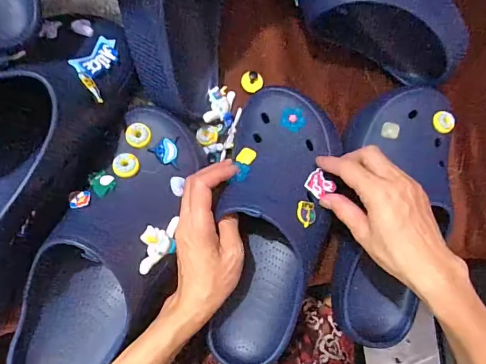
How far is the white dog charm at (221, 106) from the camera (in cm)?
44.3
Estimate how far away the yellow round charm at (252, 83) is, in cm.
45.9
